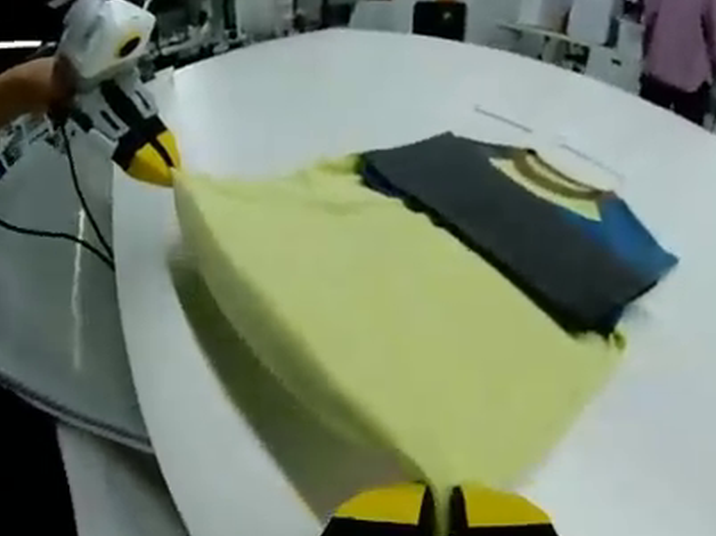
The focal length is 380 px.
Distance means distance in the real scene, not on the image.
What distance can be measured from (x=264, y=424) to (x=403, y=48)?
1.22 meters

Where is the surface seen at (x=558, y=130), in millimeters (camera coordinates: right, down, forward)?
(307, -230, 516)

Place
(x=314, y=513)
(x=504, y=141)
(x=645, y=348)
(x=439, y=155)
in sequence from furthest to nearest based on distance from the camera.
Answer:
(x=504, y=141) > (x=439, y=155) > (x=645, y=348) > (x=314, y=513)

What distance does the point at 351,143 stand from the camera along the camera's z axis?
50.0cm

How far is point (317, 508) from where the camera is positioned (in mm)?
172

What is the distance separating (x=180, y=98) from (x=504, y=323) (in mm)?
1072

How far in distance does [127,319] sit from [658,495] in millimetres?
425

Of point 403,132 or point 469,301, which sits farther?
point 403,132

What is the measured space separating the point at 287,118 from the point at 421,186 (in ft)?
1.16

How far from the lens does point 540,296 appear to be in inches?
10.09

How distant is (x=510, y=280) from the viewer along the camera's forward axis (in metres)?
0.28

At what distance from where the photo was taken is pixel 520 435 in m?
0.18

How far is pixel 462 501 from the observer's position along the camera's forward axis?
0.279 ft

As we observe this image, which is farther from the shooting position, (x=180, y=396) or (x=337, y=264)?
(x=337, y=264)

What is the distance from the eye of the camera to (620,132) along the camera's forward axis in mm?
529

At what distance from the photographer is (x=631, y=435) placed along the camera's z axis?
170 millimetres

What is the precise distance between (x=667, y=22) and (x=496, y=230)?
6.118 ft

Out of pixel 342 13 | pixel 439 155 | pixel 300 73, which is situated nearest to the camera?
pixel 439 155

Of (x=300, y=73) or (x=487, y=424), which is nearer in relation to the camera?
(x=487, y=424)

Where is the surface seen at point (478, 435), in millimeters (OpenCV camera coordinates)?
(64, 92, 185)

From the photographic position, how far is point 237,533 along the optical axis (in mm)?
164

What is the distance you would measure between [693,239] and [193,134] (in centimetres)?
79.7

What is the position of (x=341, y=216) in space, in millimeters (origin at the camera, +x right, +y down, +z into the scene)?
(-16, -47, 341)
